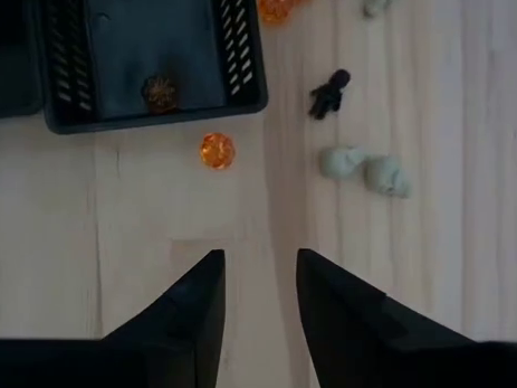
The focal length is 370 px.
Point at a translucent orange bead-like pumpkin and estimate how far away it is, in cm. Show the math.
Location: (216, 150)
Edges: (217, 133), (217, 169)
Span in pixels = 169 - 133 = 36 px
Physical span ≈ 2.3 cm
Depth = focal length · physical span / span in pixels = 370 · 2.3 / 36 = 23.6 cm
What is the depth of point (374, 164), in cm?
24.6
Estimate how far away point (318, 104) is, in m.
0.24
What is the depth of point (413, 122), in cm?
25.6
